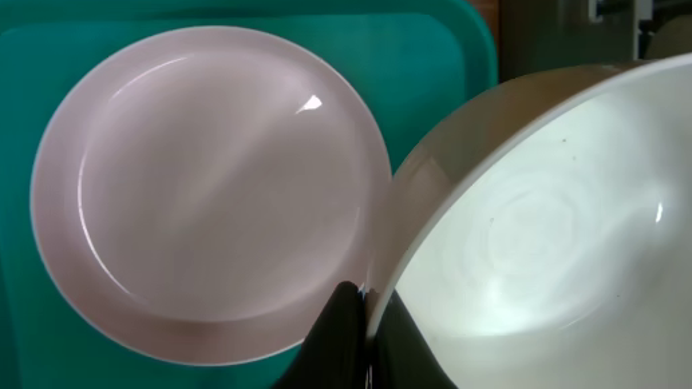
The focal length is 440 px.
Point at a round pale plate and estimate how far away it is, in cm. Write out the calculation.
Position in the image: (212, 169)
Edges: (163, 359), (249, 29)
Apparent span = sqrt((249 - 163)**2 + (359 - 29)**2) = 341 px
Actual span ~ 18.4 cm
Distance from the camera = focal length * actual span / apparent span = 440 * 18.4 / 341 = 23.7 cm
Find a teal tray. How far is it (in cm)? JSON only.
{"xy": [402, 39], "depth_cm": 26.6}
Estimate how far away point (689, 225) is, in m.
0.12
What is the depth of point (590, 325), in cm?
13.1
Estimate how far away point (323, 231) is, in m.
0.26
